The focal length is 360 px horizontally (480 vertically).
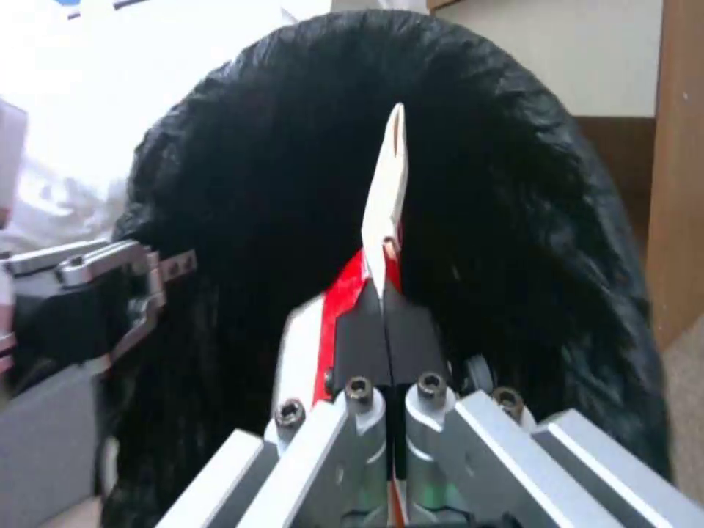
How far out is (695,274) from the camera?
53.4 cm

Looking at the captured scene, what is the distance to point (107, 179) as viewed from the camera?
51.4 centimetres

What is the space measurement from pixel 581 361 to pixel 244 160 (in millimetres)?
206

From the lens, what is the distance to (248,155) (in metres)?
0.236

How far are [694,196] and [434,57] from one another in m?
0.516

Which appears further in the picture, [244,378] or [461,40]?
[244,378]

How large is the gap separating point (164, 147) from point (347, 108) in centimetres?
11.2

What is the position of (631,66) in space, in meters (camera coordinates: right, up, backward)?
(0.324, 0.168, -0.416)

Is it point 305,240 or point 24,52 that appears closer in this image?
point 305,240

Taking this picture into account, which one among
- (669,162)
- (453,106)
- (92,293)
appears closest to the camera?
(92,293)

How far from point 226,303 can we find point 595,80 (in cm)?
48.5

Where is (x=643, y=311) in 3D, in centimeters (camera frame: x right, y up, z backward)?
(10.6, -1.4, -13.0)

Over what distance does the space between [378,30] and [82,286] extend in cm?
17.2

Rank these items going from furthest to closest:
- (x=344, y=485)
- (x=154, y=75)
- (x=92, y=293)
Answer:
(x=154, y=75), (x=92, y=293), (x=344, y=485)

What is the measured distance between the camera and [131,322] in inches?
7.31

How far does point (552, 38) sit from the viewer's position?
1.587ft

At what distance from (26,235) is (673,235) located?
87.6 cm

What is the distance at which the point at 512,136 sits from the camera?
17.4 cm

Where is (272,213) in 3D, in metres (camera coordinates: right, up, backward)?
(-0.057, 0.024, -0.260)

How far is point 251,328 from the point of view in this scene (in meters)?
0.280

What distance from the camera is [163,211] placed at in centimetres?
22.1

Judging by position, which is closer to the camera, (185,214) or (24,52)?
(185,214)

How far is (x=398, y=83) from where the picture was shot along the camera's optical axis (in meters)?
0.202
